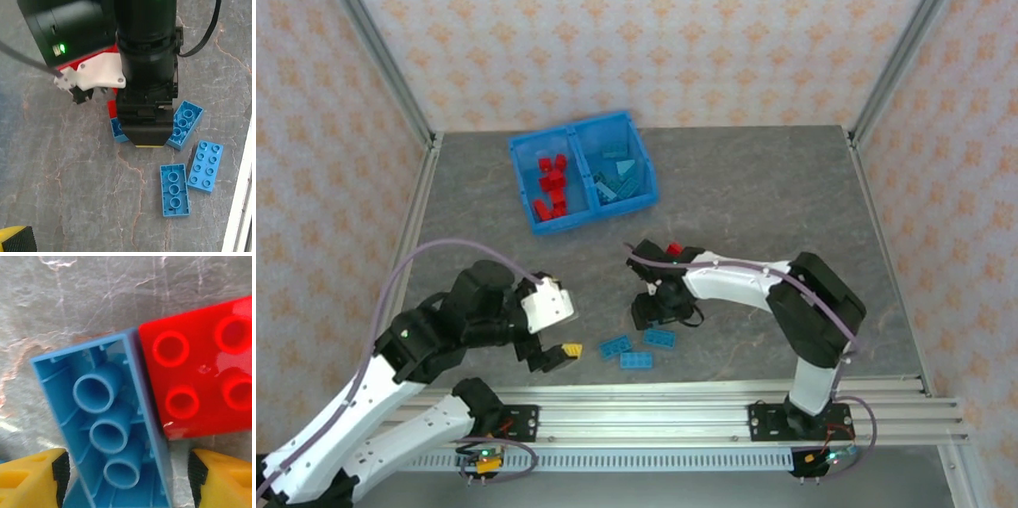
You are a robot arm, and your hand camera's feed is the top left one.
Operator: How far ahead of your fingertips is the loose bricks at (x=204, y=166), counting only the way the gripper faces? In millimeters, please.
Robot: 198 millimeters
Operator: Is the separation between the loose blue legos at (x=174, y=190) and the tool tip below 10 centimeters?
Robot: No
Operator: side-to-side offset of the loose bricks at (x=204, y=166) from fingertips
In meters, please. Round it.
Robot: Right by 0.07 meters
